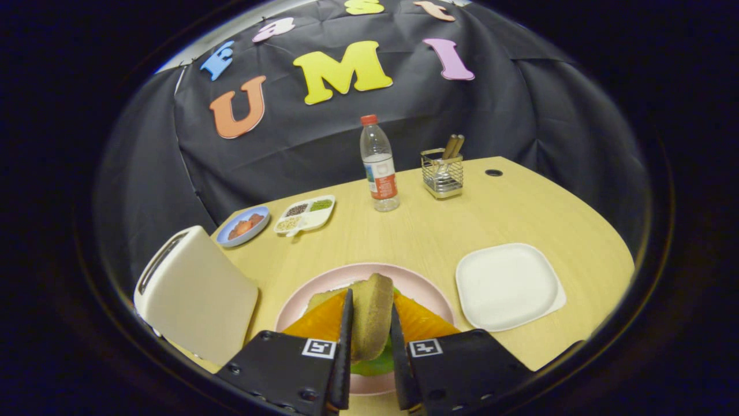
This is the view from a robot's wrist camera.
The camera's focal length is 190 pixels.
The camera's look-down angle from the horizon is 29°.
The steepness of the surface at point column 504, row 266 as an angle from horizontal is 1°.
